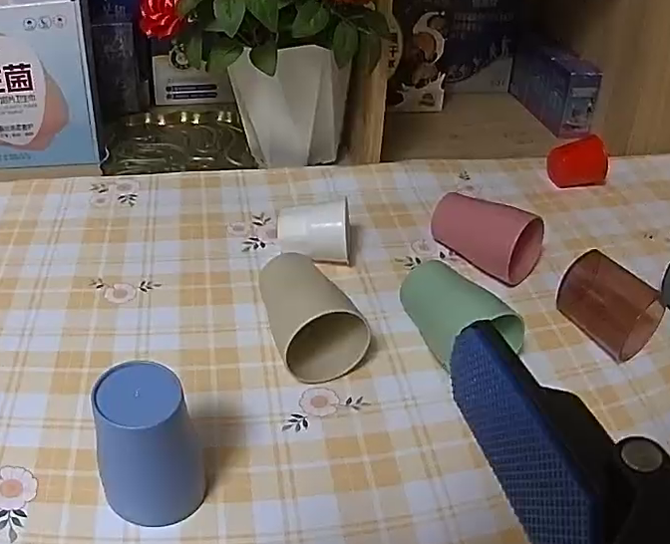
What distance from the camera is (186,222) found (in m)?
0.651

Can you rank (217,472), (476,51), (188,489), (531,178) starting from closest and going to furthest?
1. (188,489)
2. (217,472)
3. (531,178)
4. (476,51)

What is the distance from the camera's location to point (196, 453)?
0.369 m

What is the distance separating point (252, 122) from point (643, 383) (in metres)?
0.548

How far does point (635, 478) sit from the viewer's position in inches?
3.13

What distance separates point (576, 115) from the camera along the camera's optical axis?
3.011ft

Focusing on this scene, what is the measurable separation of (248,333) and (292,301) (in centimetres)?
7.2

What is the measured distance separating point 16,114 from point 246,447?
1.842 feet

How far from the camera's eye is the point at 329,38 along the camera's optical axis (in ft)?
2.099

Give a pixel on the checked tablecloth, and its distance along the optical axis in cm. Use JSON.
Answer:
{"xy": [46, 288], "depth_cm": 54.3}

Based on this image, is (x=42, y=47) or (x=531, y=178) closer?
(x=42, y=47)

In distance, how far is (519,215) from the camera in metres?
0.576

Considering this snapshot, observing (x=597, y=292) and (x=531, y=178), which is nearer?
(x=597, y=292)

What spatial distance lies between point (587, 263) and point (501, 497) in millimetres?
235

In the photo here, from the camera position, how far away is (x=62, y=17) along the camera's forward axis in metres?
0.650

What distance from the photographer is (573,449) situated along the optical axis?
8.7 cm

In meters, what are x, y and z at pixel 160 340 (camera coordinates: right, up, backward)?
(-0.147, -0.061, -0.512)

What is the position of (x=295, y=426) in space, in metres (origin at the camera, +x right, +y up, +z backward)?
(-0.026, -0.118, -0.457)
